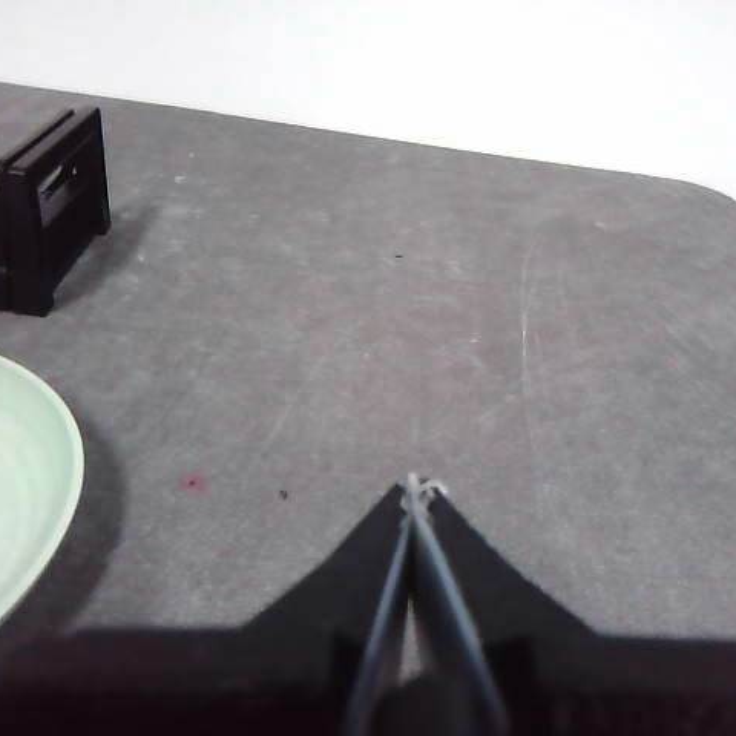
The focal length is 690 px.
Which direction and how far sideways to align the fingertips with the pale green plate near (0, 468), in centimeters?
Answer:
left: 16.3 centimeters
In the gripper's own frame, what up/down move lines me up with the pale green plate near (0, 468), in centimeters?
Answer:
down: 6.3 centimeters
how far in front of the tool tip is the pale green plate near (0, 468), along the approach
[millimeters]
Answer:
about 123 millimeters
